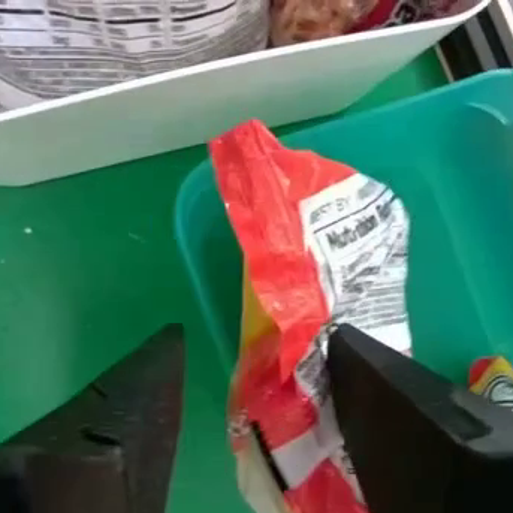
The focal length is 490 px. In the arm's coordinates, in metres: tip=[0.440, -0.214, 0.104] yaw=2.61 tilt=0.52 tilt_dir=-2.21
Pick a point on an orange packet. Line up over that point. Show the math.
Orange packet: at (301, 323)
Spot straight below the gripper: (267, 352)
Error right in the image ≈ 0.004 m
Error up in the image ≈ 0.006 m
Image right, in the arm's axes = (cos(yaw), sin(yaw)) = (cos(2.61), sin(2.61)) = (-0.862, 0.507)
Image up, in the arm's axes = (-sin(yaw), cos(yaw)) = (-0.507, -0.862)
Move = error right · image right + error up · image up = 0.004 · (-0.862, 0.507) + 0.006 · (-0.507, -0.862) = (-0.006, -0.003) m
Goal = tip + move = (0.440, -0.214) + (-0.006, -0.003) = (0.434, -0.217) m
Distance to move = √((-0.006)² + (-0.003)²) = 0.007 m
Already lined up (within 0.02 m)? 0.007 < 0.02, so yes
